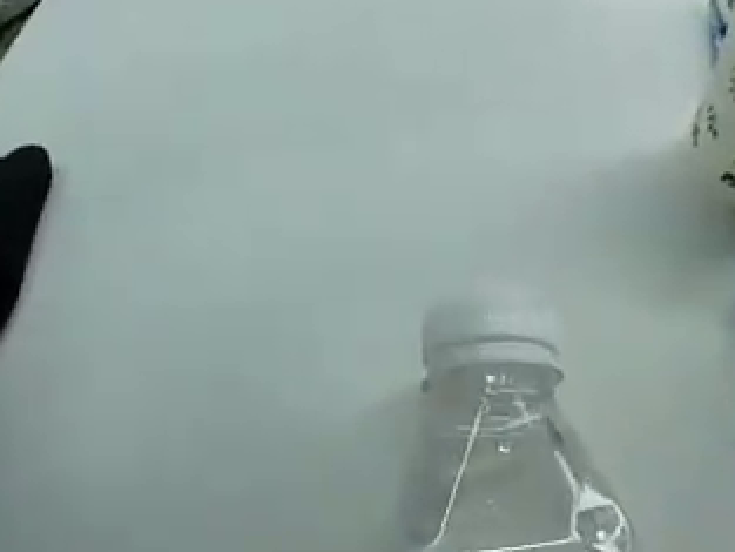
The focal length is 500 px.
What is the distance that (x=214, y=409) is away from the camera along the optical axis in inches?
5.86

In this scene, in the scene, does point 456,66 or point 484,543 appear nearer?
point 484,543

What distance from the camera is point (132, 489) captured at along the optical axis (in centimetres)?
14.0

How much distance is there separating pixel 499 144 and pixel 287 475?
14.1 cm

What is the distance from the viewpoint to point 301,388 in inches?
5.85

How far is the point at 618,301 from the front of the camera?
15.0cm

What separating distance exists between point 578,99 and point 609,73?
31 mm

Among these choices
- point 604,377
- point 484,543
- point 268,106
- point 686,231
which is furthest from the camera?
point 268,106

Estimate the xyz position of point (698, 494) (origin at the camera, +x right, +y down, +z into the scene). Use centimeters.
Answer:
(9.9, 6.6, 11.6)

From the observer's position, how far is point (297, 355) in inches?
6.05

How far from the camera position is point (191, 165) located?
0.654ft

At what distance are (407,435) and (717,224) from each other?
0.146m

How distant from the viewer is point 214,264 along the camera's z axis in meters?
0.174

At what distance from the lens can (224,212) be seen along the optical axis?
0.184 m

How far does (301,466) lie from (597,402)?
92 mm

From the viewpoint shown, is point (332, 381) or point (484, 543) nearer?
point (484, 543)

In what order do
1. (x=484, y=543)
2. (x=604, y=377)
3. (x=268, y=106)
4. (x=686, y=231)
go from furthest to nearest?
(x=268, y=106), (x=686, y=231), (x=604, y=377), (x=484, y=543)

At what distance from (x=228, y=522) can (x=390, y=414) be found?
0.197ft

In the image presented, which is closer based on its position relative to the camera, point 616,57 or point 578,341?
point 578,341

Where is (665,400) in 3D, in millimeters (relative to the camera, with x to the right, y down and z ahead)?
(93, 38, 132)

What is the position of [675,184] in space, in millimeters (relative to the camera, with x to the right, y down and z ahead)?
(121, -43, 173)

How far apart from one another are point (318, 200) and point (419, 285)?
5.1 cm

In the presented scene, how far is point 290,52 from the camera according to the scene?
0.755 feet
